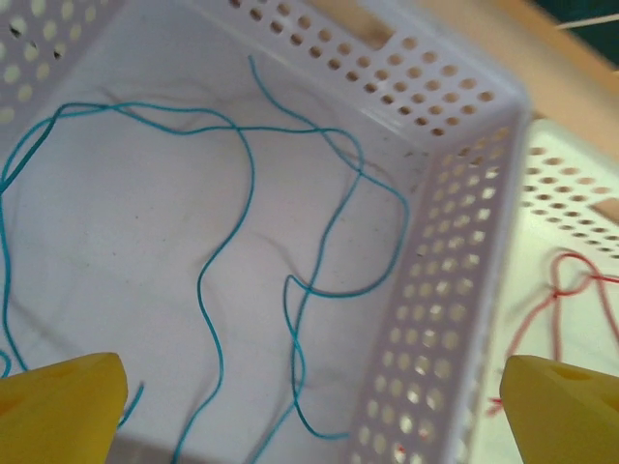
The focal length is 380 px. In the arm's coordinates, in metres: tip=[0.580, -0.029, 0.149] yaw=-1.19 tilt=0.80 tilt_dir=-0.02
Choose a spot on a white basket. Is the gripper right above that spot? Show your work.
White basket: at (571, 184)
Spot straight below the gripper: (221, 352)
Offset right in the image: about 0.214 m
Offset up in the image: about 0.107 m
Image right, in the arm's axes = (cos(yaw), sin(yaw)) = (cos(-1.19), sin(-1.19)) = (0.372, -0.928)
Image up, in the arm's axes = (-sin(yaw), cos(yaw)) = (0.928, 0.372)
Move = offset right * image right + offset up * image up = 0.214 * (0.372, -0.928) + 0.107 * (0.928, 0.372) = (0.179, -0.159) m
Goal = tip + move = (0.580, -0.029) + (0.179, -0.159) = (0.759, -0.188) m
Length of the move = sqrt(0.179^2 + (-0.159)^2) = 0.239 m
Lined up (within 0.02 m)? 0.239 >= 0.02, so no
